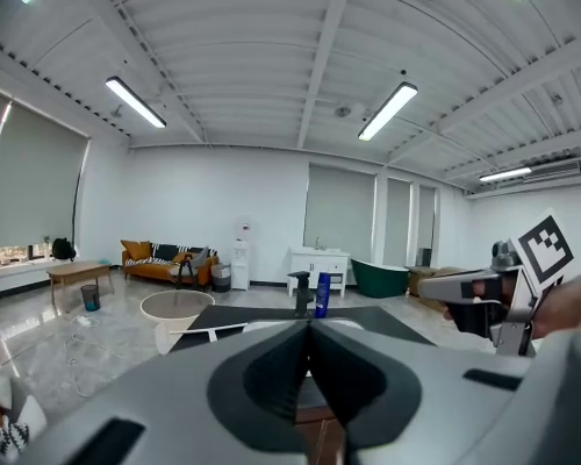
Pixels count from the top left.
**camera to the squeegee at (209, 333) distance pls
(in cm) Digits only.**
43

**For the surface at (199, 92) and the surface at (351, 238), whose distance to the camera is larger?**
surface at (351, 238)

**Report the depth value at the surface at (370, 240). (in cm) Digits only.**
346

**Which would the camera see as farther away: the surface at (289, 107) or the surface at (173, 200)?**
surface at (173, 200)

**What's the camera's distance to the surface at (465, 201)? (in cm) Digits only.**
352

